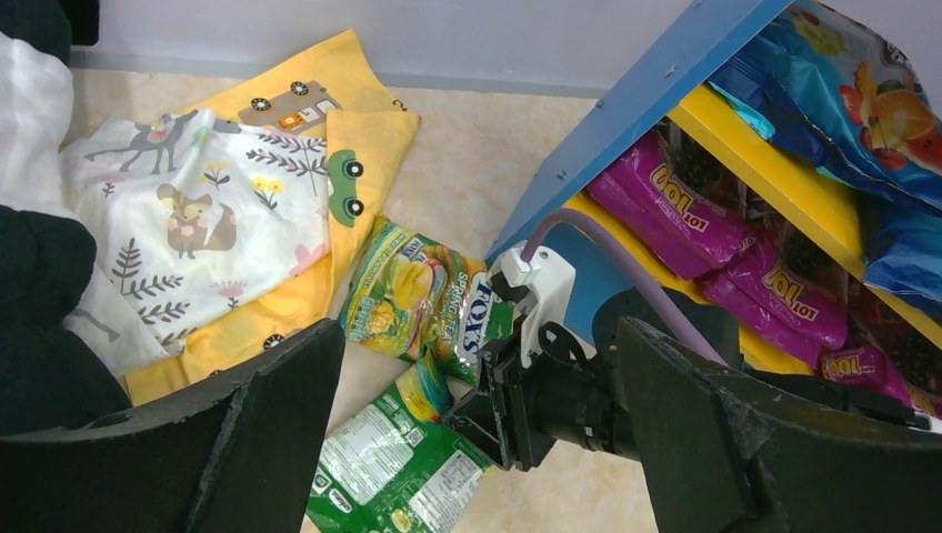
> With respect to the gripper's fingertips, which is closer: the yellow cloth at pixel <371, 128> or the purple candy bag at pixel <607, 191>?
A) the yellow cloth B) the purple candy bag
B
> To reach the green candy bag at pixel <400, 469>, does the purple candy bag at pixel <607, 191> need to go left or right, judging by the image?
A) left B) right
A
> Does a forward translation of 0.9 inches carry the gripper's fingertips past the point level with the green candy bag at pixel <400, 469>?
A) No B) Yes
A
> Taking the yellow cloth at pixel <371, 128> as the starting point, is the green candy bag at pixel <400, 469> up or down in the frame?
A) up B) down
B
